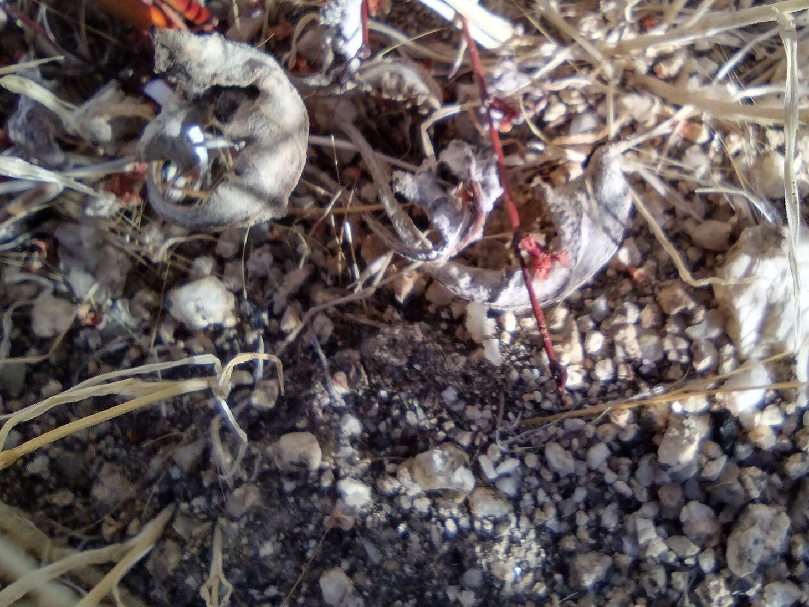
Q: Compute the depth of the broken stalk at <487, 113> in camera coordinates.
A: 10 cm
Q: Compute the depth of the white pebble at <202, 304> in camera coordinates.
A: 11 cm
Q: Compute the depth of the silvery dried bract at <573, 249> in camera coordinates.
A: 10 cm
Q: Compute the depth of the gritty white rock fragment at <773, 292> in camera coordinates.
A: 10 cm
Q: Grasp planning: width of the silvery dried bract at <573, 249>?
A: 1 cm
